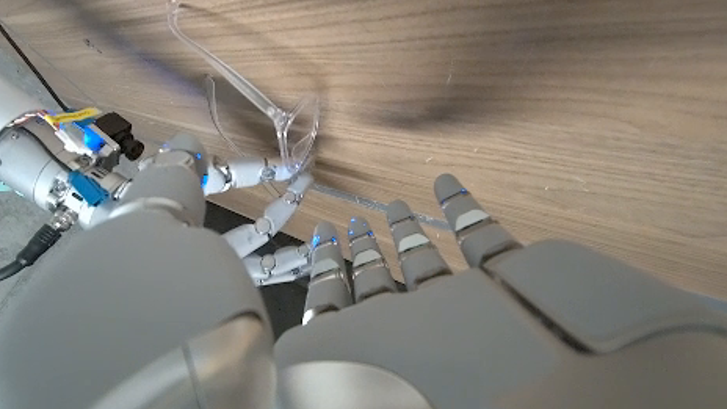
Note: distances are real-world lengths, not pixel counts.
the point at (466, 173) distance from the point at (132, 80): 44.5 centimeters
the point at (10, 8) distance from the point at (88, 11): 23.3 centimeters
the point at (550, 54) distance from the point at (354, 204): 28.4 centimeters
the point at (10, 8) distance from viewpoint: 43.8 centimeters
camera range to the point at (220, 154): 52.5 centimeters
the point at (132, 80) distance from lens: 44.3 centimeters
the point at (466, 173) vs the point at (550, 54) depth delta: 10.6 centimeters
